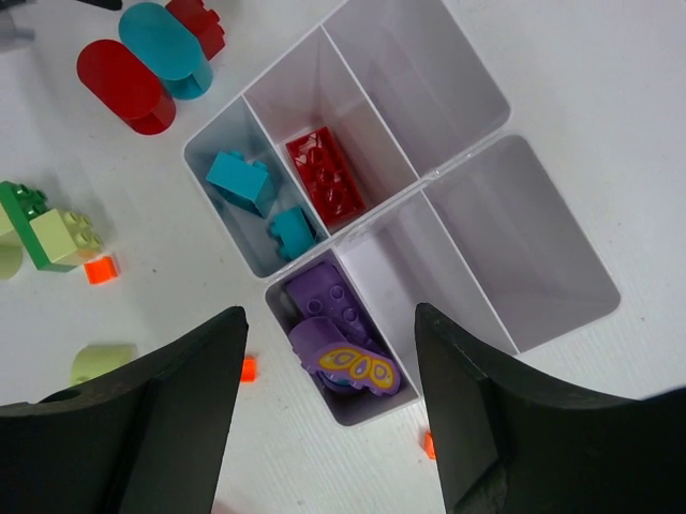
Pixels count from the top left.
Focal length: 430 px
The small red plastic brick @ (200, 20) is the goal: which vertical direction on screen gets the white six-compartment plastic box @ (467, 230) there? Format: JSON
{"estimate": "up"}

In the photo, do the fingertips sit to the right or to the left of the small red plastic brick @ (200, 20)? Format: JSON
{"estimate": "right"}

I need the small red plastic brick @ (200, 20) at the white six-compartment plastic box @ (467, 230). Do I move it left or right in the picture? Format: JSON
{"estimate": "right"}

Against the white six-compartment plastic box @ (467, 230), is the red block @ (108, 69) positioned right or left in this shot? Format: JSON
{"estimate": "left"}

